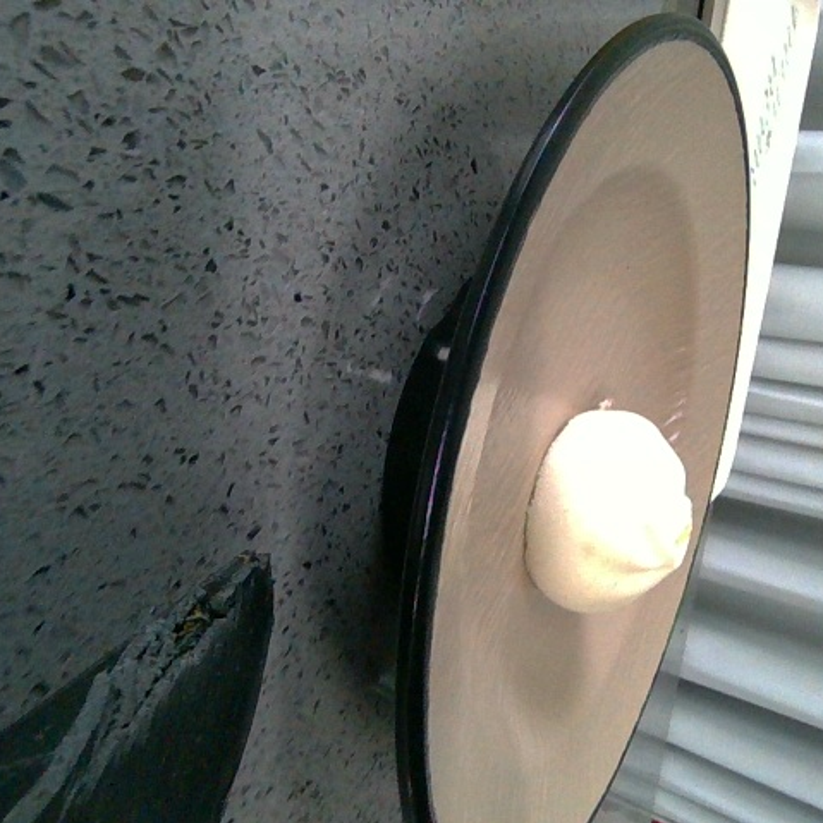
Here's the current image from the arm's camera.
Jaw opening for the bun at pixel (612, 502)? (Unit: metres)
roughly 0.044 metres
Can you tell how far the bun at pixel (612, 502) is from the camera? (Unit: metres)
0.172 metres, roughly.
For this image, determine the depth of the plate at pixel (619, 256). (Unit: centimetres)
Its depth is about 20.0 centimetres.
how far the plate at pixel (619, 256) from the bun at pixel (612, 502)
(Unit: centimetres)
Around 7.4 centimetres, point to point.
